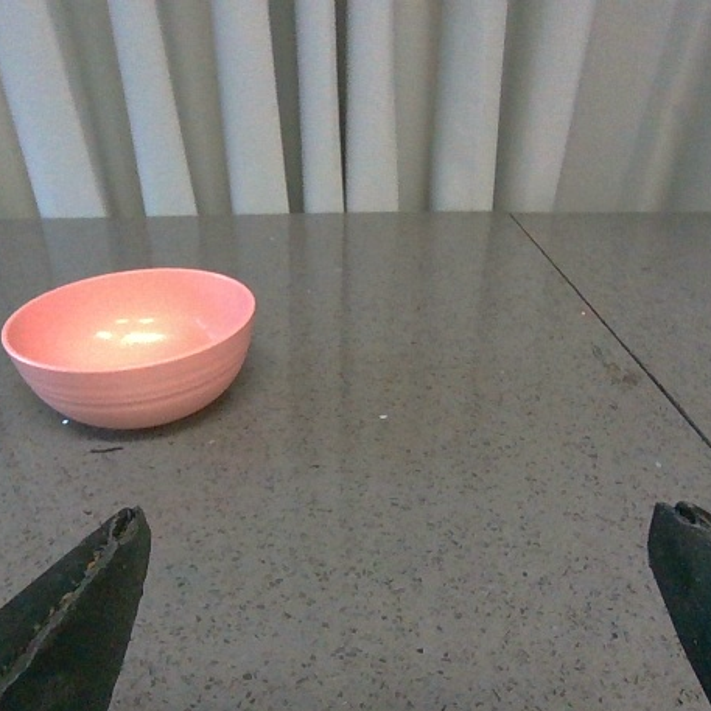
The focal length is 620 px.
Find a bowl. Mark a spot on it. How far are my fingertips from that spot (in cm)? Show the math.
Where the fingertips would meet: at (379, 520), depth ≈ 10.0 cm
Bowl: at (134, 349), depth ≈ 40.2 cm
Forward = object depth − fingertip depth = 40.2 − 10.0 = 30.2 cm
Right of the fingertips ≈ -13.5 cm
Down from the fingertips ≈ -4.3 cm
Total distance = √(forward² + right² + down²) = √(30.2² + (-13.5)² + (-4.3)²) = 33.4 cm
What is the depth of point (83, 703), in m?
0.079
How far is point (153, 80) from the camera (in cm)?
65.4
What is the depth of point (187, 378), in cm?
31.3
